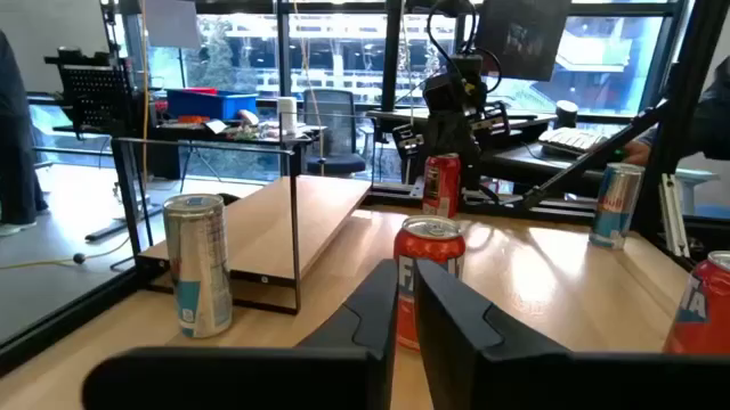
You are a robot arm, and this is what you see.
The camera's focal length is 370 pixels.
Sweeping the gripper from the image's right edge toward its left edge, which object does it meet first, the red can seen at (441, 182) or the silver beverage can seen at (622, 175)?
The silver beverage can.
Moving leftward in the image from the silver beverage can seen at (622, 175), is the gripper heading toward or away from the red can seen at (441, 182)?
Toward.
